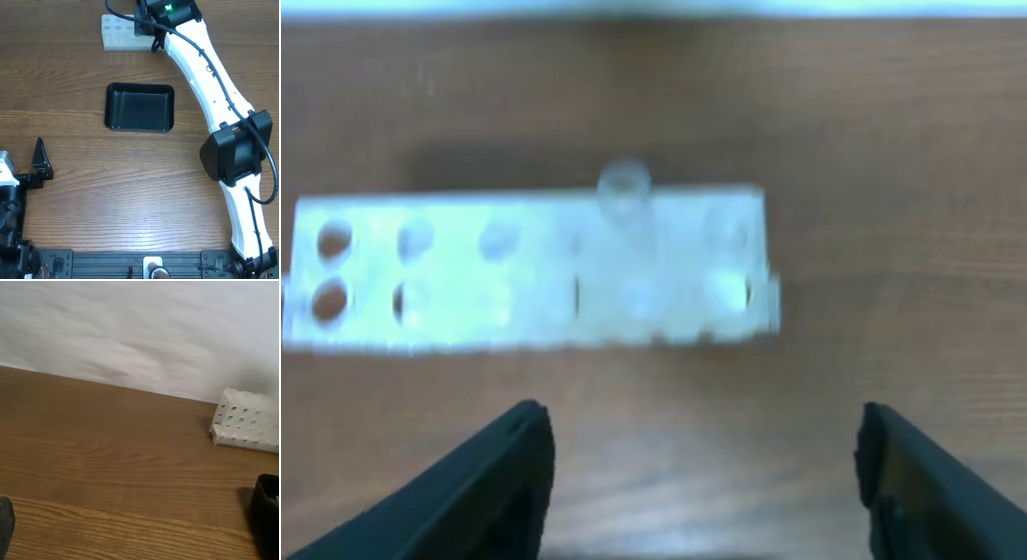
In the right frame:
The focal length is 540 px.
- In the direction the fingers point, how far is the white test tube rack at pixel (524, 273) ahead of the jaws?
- 10.9 centimeters.
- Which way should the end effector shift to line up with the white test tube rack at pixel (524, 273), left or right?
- Left.
